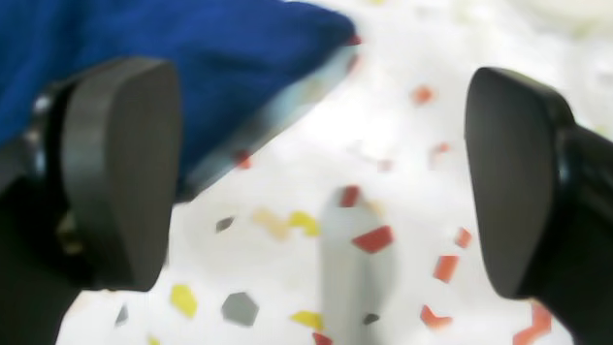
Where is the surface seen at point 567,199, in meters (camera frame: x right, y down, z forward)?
(0.036, 0.004, 0.074)

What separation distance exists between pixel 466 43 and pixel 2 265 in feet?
0.55

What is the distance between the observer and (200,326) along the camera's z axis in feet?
0.68

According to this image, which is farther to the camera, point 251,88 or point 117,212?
point 251,88

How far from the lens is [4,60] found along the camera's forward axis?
0.23m

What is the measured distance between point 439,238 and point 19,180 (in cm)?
14.7

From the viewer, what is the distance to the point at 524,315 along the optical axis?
180mm

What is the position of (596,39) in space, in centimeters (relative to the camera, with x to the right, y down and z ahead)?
(10.1, -4.6, 18.1)

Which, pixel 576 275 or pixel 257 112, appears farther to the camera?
pixel 257 112

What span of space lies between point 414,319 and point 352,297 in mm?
23

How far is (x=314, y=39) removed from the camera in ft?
0.61

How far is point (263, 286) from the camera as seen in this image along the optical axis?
203 millimetres

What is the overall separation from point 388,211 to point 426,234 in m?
0.02

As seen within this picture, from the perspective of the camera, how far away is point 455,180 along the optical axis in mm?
190

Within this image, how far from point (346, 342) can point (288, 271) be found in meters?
0.03

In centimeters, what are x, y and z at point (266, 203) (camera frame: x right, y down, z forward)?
(-1.5, 1.1, 20.5)

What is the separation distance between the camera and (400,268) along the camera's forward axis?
7.56 inches

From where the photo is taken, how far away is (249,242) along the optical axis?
0.21 m

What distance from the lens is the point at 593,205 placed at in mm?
71

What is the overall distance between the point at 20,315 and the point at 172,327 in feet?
0.47

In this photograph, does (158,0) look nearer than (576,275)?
No
